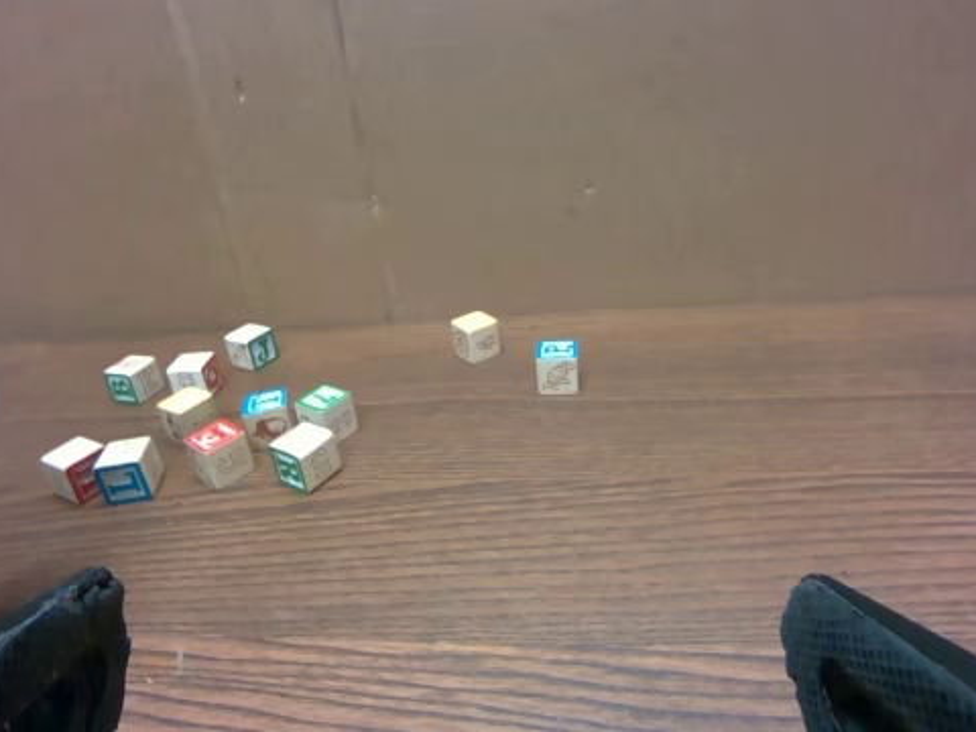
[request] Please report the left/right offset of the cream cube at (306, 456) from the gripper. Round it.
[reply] left: 4 in
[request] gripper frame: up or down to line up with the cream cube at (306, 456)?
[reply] down
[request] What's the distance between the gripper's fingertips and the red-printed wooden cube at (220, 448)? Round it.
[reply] 15 in
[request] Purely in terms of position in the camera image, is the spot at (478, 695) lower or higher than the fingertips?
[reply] lower
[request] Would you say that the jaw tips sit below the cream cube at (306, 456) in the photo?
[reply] yes
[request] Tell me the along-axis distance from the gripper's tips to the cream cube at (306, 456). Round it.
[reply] 11 in
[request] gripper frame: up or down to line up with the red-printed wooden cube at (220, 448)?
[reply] down
